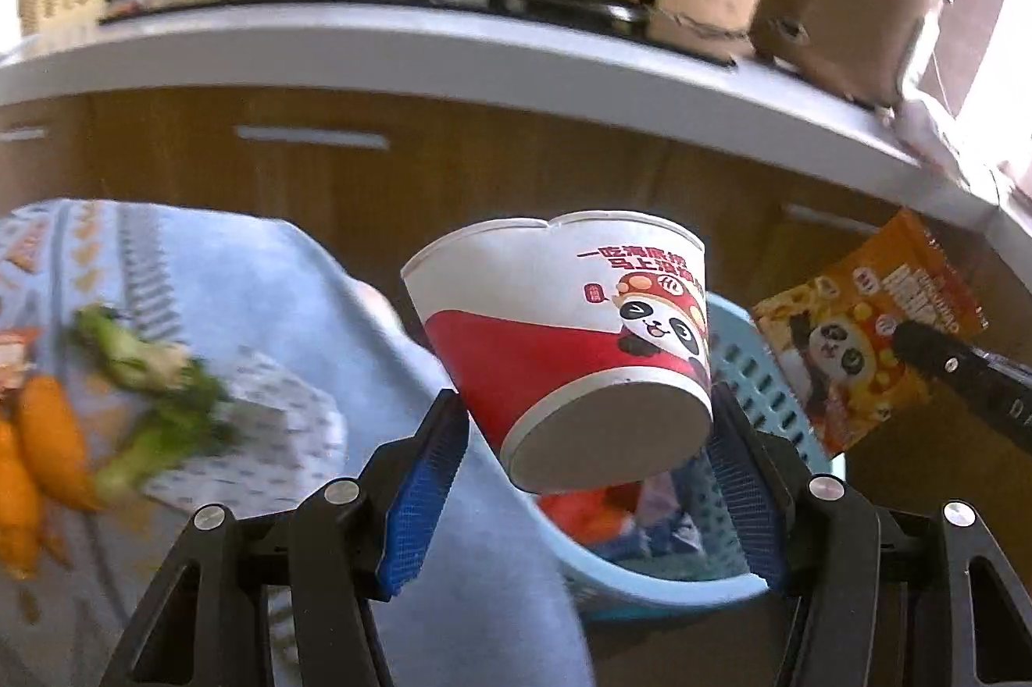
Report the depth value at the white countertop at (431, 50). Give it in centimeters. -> I'd estimate 30.1 centimeters.
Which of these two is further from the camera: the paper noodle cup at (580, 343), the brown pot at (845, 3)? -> the brown pot
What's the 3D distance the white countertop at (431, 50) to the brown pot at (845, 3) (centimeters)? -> I'd say 50.0 centimeters.
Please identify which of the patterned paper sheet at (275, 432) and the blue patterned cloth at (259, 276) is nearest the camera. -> I'd say the patterned paper sheet.
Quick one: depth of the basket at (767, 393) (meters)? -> It's about 0.389 meters away.
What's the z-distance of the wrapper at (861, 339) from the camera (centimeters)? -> It's about 19.5 centimeters away.
